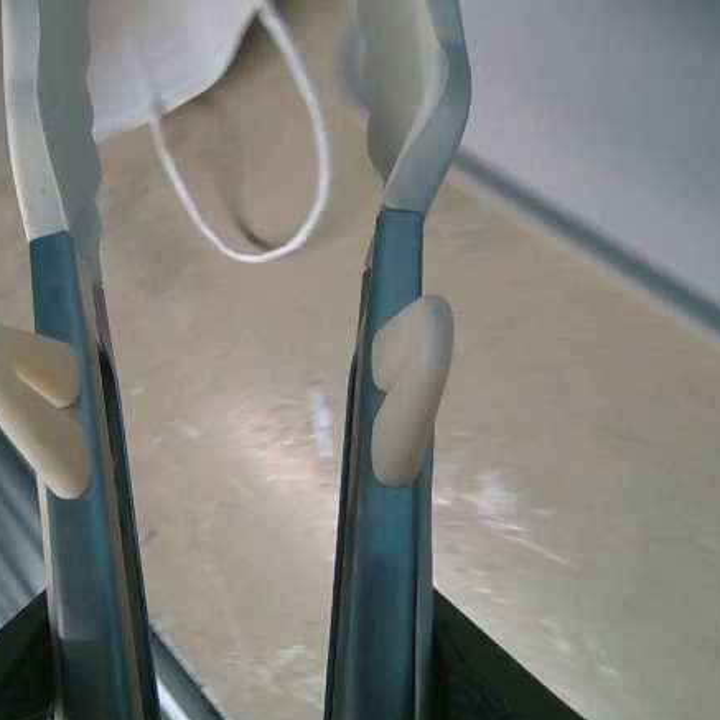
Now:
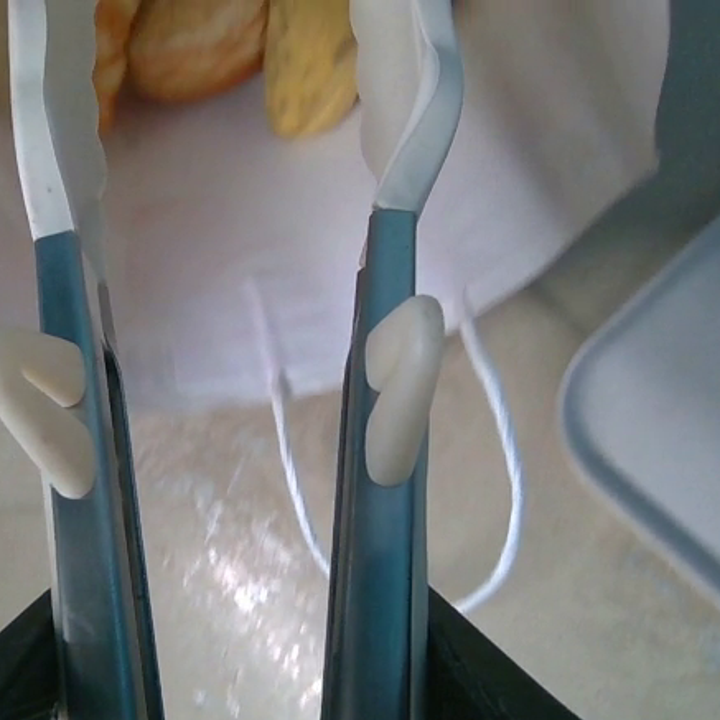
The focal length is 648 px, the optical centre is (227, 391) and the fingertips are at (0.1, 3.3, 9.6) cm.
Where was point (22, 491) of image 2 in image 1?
[1, 281]
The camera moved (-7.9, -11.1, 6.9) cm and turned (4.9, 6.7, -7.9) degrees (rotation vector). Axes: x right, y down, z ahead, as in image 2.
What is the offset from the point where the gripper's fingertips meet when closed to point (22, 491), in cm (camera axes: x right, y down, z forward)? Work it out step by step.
Same point in image 1: (1, 281)
Lens distortion: small
With the camera's turn undone = (1, 281) rotated by (-4.9, -6.7, 7.9) degrees = (-70, 297)
Shift in y = 297 - 491 = -194 px
Pixels from centre = 297 - 391 = -94 px
Depth = (focal length * move down - pixels from centre * move ahead) / shift = (648 * (-11.1) - (-94) * 6.9) / (-194) = (-7192.8 - (-648.6)) / (-194) = -6544.2 / (-194) = 33.7 cm
Right of the camera = (x - centre x) * depth / focal length = (22 - 227) * 33.7 / 648 = -10.7 cm
Down from the camera = (y - centre y) * depth / focal length = (491 - 391) * 33.7 / 648 = 5.2 cm
Offset = (right, down, depth) - fingertips = (-10.7, 5.2, 33.7) - (0.1, 3.3, 9.6) = (-10.8, 1.9, 24.1) cm
Is that point where the fingertips would close? no
